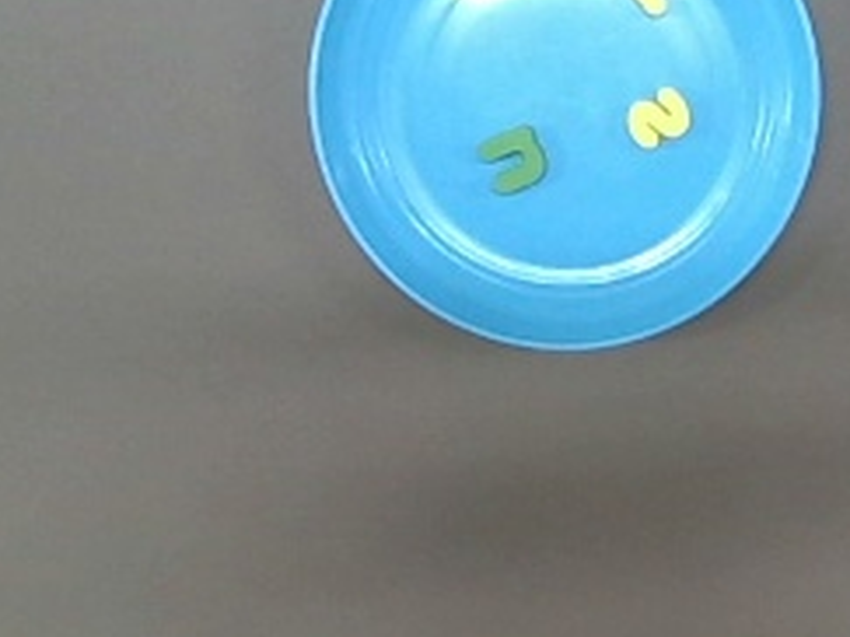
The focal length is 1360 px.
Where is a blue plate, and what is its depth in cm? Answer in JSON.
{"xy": [568, 68], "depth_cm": 54.0}
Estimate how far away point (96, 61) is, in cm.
54.4
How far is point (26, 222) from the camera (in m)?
0.559
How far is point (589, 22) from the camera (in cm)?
53.5
